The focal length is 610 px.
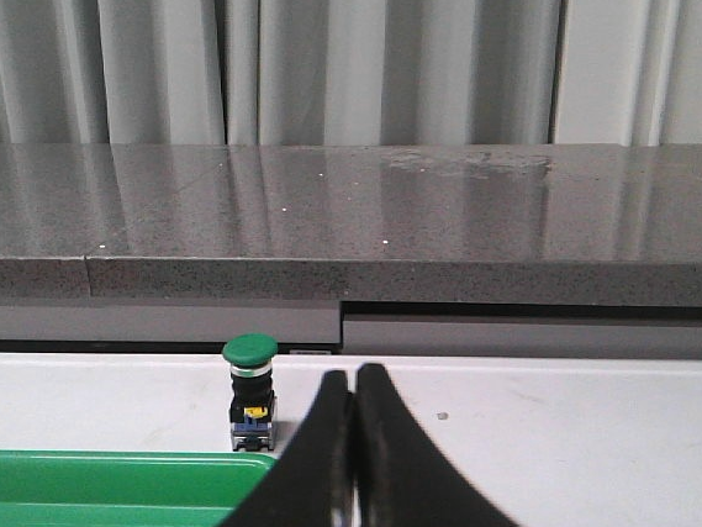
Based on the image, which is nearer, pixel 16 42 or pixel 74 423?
pixel 74 423

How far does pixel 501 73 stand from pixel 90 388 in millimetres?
873

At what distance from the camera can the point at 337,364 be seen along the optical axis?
556mm

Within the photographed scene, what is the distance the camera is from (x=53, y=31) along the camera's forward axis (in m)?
1.082

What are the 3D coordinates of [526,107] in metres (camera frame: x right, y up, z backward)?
(0.315, 0.280, -1.091)

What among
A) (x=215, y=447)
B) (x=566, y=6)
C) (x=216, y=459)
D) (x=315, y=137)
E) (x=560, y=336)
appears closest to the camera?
(x=216, y=459)

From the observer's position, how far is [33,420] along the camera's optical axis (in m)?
0.480

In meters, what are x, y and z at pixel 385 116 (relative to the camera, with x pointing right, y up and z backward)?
(0.063, 0.269, -1.105)

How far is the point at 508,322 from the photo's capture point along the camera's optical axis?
1.840ft

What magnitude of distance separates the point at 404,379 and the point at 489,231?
0.181 metres

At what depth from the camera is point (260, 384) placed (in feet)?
1.401

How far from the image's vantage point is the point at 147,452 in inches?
15.74

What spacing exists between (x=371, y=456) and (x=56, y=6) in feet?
3.952

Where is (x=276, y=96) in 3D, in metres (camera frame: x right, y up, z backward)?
(-0.135, 0.303, -1.097)

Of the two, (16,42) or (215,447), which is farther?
(16,42)

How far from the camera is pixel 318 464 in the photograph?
0.080 metres

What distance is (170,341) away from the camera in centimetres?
58.7

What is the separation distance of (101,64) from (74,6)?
0.339 feet

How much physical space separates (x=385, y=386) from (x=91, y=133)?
1168 millimetres

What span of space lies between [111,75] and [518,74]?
729mm

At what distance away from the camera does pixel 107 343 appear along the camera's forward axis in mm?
591

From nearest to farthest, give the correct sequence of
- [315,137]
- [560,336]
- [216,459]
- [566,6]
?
1. [216,459]
2. [560,336]
3. [566,6]
4. [315,137]

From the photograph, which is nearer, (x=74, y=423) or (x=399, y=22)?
(x=74, y=423)
